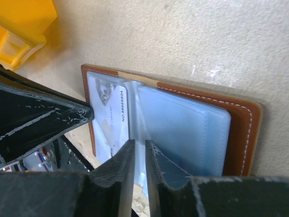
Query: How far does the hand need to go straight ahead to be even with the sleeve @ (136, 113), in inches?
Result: ~0.6 in
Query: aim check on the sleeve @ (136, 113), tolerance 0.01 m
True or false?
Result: false
